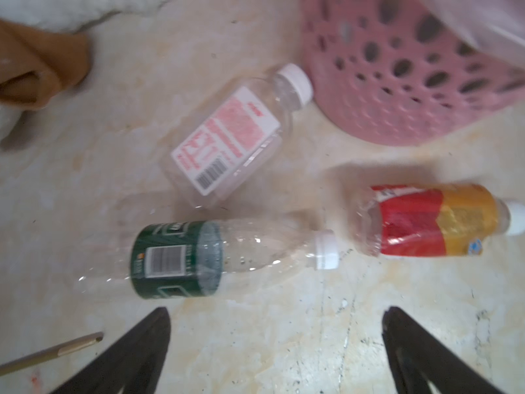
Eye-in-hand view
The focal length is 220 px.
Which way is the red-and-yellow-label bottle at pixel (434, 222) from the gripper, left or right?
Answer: right
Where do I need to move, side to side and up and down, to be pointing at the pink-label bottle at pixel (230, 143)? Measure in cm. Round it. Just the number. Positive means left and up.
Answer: 4, 4
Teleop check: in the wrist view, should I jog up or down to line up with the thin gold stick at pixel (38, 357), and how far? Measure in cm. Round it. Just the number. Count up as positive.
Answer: -15
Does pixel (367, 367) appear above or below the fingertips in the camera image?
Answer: below
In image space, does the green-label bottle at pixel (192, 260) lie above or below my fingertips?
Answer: above
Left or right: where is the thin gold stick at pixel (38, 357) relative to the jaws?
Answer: left
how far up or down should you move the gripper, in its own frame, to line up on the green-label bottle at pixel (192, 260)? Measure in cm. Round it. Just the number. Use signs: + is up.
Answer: -3
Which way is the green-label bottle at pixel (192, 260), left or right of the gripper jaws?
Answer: left
